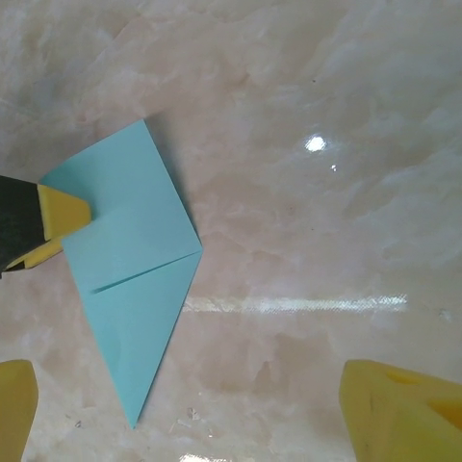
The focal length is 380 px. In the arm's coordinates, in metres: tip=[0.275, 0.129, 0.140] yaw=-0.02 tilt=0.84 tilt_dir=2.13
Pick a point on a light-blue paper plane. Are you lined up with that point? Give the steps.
Light-blue paper plane: pixel (134, 259)
Spot straight below the gripper: (314, 345)
Error right in the image ≈ -0.124 m
Error up in the image ≈ 0.057 m
Image right, in the arm's axes = (cos(yaw), sin(yaw)) = (cos(-0.02), sin(-0.02)) = (1.000, -0.020)
Image up, in the arm's axes = (-sin(yaw), cos(yaw)) = (0.020, 1.000)
Move = error right · image right + error up · image up = -0.124 · (1.000, -0.020) + 0.057 · (0.020, 1.000) = (-0.123, 0.059) m
New position = tip + move = (0.275, 0.129) + (-0.123, 0.059) = (0.152, 0.188) m
Distance to move = √((-0.123)² + 0.059²) = 0.136 m
Lined up (within 0.02 m)? 0.136 ≥ 0.02, so no
